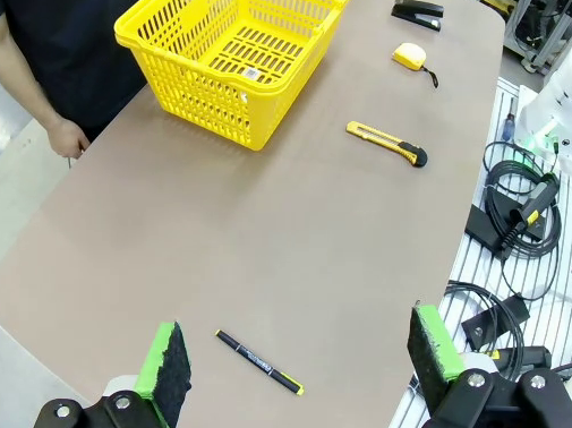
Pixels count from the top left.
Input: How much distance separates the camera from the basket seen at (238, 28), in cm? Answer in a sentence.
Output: In this image, the depth of the basket seen at (238, 28) is roughly 74.7 centimetres.
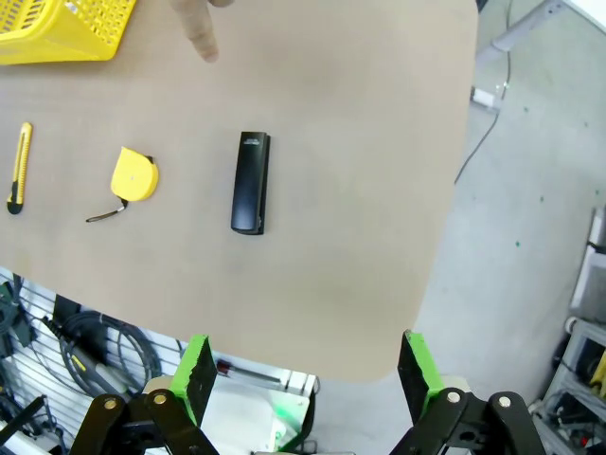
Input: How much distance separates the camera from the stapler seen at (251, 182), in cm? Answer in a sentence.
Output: In this image, the depth of the stapler seen at (251, 182) is roughly 36.2 centimetres.
